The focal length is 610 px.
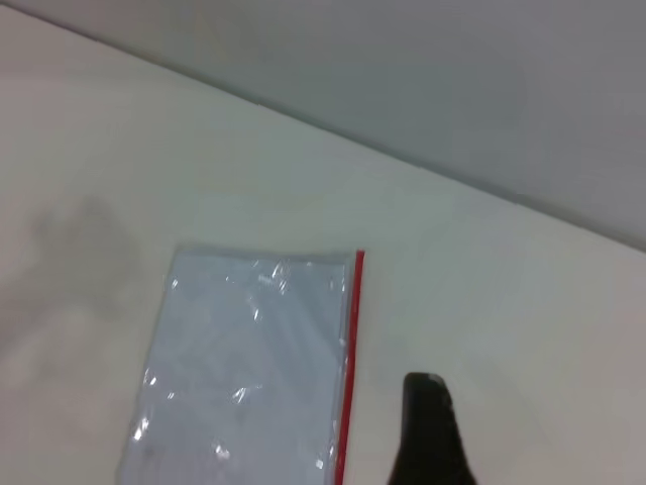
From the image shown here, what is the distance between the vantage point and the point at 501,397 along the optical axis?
0.657 meters

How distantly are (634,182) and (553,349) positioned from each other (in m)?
0.195

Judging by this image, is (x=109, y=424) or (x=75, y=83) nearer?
(x=109, y=424)

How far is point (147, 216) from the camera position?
76.7 cm

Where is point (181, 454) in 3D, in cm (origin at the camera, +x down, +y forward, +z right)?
(21.8, 65.1, -14.3)

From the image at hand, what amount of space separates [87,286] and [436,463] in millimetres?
704

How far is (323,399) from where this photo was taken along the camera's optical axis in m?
0.666

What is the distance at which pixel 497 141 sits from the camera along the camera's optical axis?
2.126 feet

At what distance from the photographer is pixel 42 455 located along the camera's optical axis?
65.8 cm

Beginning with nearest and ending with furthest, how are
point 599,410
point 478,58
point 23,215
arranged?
point 478,58 → point 599,410 → point 23,215

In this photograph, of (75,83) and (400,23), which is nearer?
(400,23)

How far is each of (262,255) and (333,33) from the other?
0.268 m

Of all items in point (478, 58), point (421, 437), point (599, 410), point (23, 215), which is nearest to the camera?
point (421, 437)

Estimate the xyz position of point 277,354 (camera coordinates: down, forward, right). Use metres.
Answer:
(0.120, 0.689, -0.045)

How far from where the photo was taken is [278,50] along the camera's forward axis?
26.82 inches

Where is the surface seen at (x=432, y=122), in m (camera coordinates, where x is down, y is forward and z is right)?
(-0.136, 0.670, 0.125)

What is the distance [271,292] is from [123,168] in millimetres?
262

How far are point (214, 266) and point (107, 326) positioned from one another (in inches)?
5.49

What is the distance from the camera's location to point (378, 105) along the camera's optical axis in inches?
27.06

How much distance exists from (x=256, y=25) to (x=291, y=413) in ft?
1.367

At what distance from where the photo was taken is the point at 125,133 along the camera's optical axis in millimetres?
820

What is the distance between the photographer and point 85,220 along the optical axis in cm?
76.9
